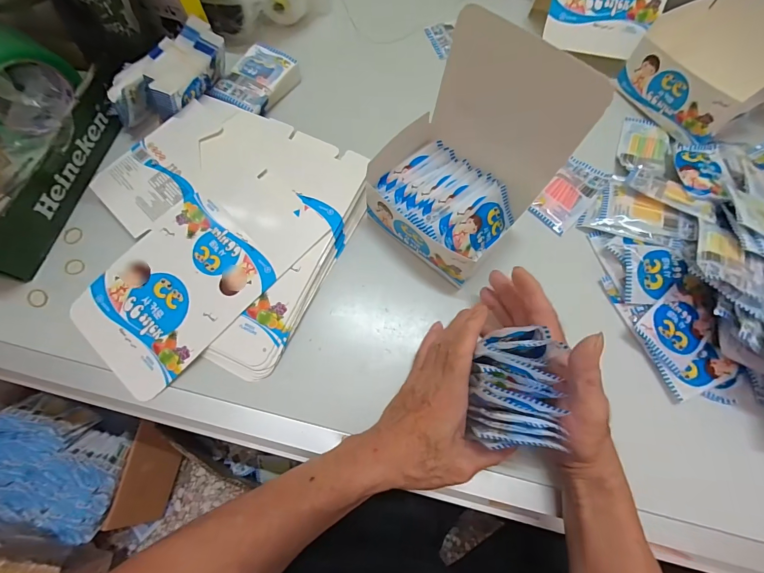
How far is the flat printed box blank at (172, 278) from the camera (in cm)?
38.3
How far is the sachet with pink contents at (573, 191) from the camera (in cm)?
43.8
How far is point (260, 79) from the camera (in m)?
0.458
